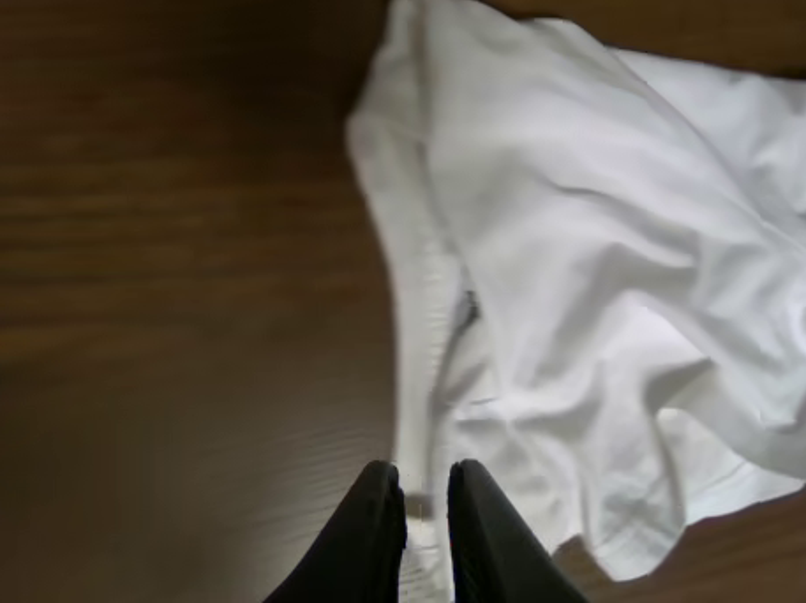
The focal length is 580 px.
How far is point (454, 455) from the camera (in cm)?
23.0
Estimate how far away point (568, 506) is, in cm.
24.0
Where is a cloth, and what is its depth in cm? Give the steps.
Position in the image: (607, 187)
Opposite edges: (666, 59), (666, 554)
Span in pixels = 554 - 59 = 495 px
True span ≈ 21.4 cm
Depth = focal length × true span / span in pixels = 580 × 21.4 / 495 = 25.1 cm
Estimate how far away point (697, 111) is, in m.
0.262
